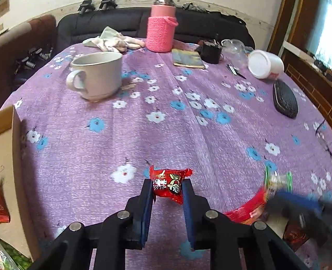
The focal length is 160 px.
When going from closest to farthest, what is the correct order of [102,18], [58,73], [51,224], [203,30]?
[51,224] → [58,73] → [102,18] → [203,30]

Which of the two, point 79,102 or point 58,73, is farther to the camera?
point 58,73

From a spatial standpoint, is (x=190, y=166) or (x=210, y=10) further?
(x=210, y=10)

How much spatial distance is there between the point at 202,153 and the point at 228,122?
3.14 inches

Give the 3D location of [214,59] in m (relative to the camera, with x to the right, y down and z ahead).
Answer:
(0.139, -0.221, 0.410)

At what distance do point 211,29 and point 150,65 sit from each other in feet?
3.883

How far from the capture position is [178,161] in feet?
0.603

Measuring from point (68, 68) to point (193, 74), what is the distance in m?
0.312

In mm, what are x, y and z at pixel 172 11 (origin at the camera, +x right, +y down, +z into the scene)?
(18, -350, 352)

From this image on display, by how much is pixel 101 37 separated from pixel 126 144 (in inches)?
17.85

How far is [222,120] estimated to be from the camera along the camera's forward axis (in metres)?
0.236

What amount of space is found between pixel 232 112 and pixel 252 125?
43mm

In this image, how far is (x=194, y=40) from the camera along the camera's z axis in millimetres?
1204

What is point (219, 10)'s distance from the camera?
1.153 metres

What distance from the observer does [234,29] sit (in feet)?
3.711

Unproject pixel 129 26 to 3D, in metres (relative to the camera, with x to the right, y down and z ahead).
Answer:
(-0.306, -0.906, 1.089)

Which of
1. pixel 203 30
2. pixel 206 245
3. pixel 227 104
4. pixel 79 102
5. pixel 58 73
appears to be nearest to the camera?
pixel 206 245

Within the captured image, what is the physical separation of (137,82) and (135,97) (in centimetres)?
5.2

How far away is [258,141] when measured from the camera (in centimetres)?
22.2

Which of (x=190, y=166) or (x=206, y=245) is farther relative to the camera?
(x=190, y=166)

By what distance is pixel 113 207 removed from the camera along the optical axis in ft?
0.458

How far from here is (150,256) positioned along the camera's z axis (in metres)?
0.111

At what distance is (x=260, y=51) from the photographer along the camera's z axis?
35.0cm
